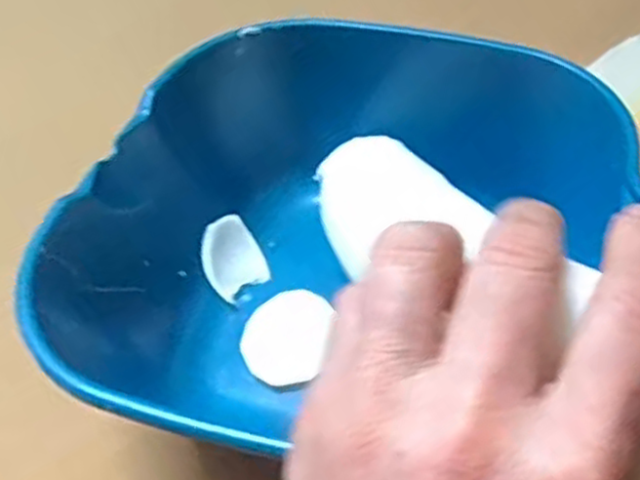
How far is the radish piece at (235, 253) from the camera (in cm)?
35.1
